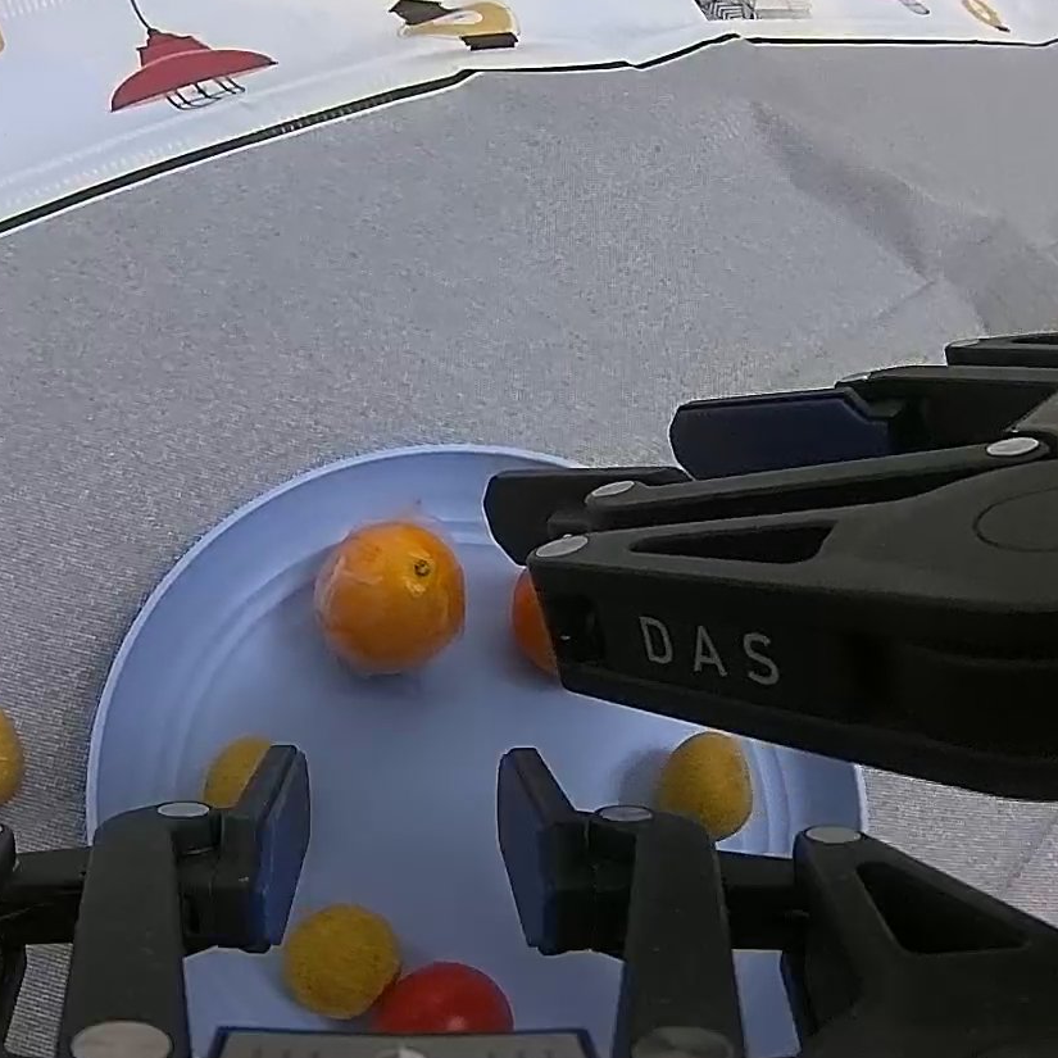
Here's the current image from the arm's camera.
Scanning the photo bottom row first and moving up, which gets encountered earlier, the small yellow fruit at (337, 952) or the orange fruit at (386, 593)?
A. the small yellow fruit B. the orange fruit
A. the small yellow fruit
A caption banner slides in from one edge of the photo. From which edge, bottom or top, must it come to cover the orange fruit at (386, 593) before the red fruit at (436, 998)?
A. bottom B. top
B. top
Would someone who claims the small yellow fruit at (337, 952) lies right of the image centre be mistaken?
A. yes B. no
A. yes
